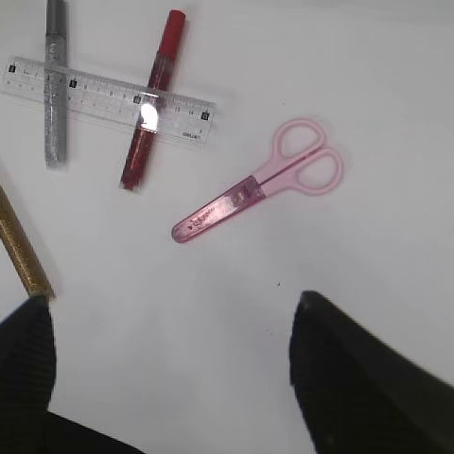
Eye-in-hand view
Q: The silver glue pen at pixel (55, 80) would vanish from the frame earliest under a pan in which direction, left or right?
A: right
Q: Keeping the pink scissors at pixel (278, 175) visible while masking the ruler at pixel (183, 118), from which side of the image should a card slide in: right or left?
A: left
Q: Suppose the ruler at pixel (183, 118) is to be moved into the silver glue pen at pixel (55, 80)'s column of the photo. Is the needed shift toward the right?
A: no
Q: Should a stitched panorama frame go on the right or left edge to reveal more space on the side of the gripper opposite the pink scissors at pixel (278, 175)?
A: left
